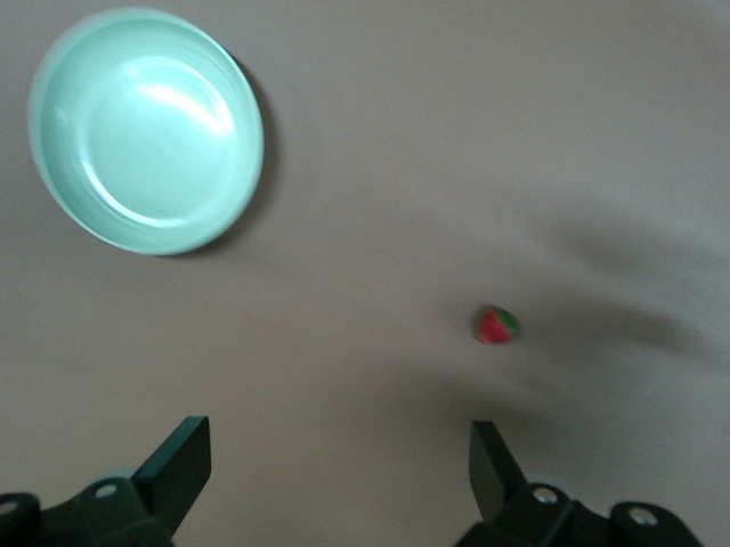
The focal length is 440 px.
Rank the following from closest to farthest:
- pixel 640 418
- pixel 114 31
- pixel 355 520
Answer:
1. pixel 114 31
2. pixel 640 418
3. pixel 355 520

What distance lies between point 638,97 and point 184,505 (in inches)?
17.24

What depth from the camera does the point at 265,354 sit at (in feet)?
1.407

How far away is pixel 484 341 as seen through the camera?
41.3cm

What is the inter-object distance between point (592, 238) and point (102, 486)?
0.406 metres

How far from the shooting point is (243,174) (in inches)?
15.06

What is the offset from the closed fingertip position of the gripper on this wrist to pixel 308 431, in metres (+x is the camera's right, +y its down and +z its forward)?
(-0.050, 0.091, 0.277)

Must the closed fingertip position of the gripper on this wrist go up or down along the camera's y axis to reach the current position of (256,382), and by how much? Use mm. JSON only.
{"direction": "down", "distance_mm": 40}

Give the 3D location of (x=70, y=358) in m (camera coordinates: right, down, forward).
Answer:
(-0.299, 0.080, 0.438)

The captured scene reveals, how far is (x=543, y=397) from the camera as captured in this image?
42.7 centimetres

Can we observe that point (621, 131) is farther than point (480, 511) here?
Yes

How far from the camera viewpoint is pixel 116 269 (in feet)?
1.379

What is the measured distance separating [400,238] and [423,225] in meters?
0.024

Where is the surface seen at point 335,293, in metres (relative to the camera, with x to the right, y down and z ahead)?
(-0.031, 0.014, 0.415)

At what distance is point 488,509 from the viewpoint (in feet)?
0.411

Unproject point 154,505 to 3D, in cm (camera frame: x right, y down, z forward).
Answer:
(-5.6, 5.9, 11.4)

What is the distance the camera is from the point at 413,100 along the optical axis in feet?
1.257

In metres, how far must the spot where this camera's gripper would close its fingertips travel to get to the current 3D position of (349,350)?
0.261

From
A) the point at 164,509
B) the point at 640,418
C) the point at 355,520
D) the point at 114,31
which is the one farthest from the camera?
the point at 355,520

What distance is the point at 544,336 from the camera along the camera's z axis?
0.416 m

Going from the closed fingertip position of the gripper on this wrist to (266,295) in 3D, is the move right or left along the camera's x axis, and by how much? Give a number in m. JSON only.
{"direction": "left", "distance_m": 0.086}

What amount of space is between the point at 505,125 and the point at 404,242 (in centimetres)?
13.4

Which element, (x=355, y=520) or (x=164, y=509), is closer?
(x=164, y=509)

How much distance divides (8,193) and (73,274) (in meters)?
0.094

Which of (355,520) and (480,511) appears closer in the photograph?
(480,511)

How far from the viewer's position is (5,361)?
44.2 cm

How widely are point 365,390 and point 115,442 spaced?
0.266m
